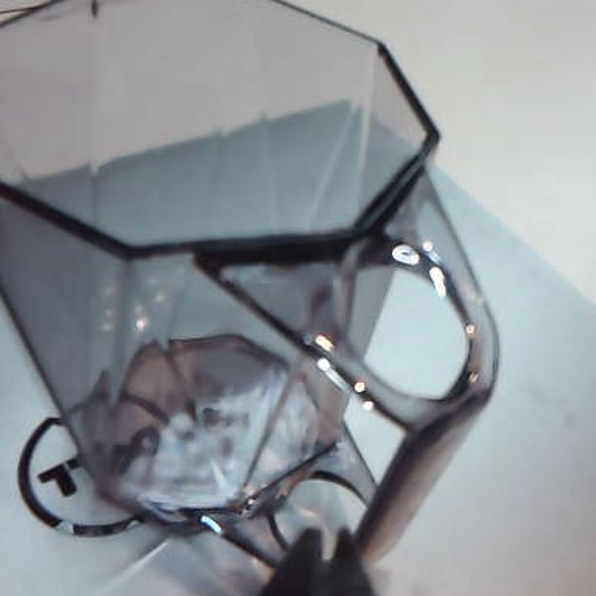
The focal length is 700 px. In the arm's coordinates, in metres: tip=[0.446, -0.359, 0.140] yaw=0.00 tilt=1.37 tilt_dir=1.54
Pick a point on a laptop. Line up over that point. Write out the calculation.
Laptop: pixel (587, 473)
Going straight down, the gripper lands: below the image
Offset right in the image ≈ 0.075 m
Offset up in the image ≈ 0.070 m
Image right, in the arm's axes = (cos(yaw), sin(yaw)) = (cos(0.00), sin(0.00)) = (1.000, 0.000)
Image up, in the arm's axes = (-sin(yaw), cos(yaw)) = (0.000, 1.000)
Move = offset right * image right + offset up * image up = 0.075 * (1.000, 0.000) + 0.070 * (0.000, 1.000) = (0.075, 0.070) m
Target = tip + move = (0.446, -0.359) + (0.075, 0.070) = (0.521, -0.289) m
Distance to move = sqrt(0.075^2 + 0.070^2) = 0.103 m
Already lined up (within 0.02 m)? 0.103 >= 0.02, so no
